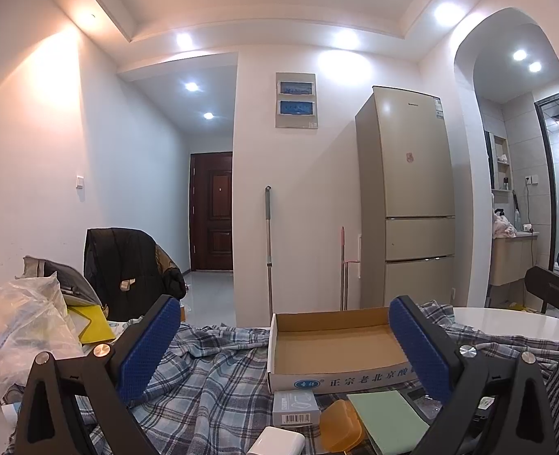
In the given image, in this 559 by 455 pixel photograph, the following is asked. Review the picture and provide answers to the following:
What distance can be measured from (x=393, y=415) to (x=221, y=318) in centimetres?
235.6

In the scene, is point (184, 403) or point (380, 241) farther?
point (380, 241)

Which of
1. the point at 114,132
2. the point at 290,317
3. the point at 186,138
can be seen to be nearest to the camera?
the point at 290,317

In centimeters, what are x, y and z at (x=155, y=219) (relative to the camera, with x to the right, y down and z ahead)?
(-165.2, -10.4, 305.3)

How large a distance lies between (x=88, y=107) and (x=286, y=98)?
1.700m

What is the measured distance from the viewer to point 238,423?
0.710 feet

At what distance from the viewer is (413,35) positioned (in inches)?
55.50

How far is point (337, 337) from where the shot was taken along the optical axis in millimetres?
421

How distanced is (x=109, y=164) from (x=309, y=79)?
197.1cm

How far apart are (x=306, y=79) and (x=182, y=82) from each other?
1.449 m

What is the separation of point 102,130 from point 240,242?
167.1cm

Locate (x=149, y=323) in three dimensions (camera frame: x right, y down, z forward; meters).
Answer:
(-0.050, 0.037, 0.082)

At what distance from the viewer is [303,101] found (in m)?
1.792

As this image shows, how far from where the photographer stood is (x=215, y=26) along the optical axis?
1482mm

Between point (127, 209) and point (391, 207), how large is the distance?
98.45 inches

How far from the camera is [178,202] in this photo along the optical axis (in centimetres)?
391.0

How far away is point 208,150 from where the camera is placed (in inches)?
173.90

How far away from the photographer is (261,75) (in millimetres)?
1785

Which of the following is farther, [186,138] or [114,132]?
[186,138]

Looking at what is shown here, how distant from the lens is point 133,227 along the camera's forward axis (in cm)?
247.0

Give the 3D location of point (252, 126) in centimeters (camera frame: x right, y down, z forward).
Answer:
(-21.1, -76.9, 179.7)

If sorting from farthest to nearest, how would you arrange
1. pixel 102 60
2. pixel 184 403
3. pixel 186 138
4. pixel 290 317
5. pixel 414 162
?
pixel 186 138
pixel 102 60
pixel 414 162
pixel 290 317
pixel 184 403

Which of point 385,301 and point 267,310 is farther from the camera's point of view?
point 267,310
